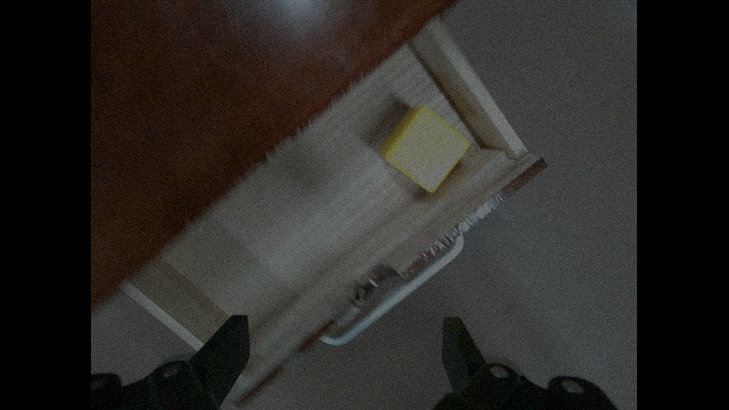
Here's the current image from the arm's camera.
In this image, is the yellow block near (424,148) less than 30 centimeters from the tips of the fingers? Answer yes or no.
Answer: Yes.
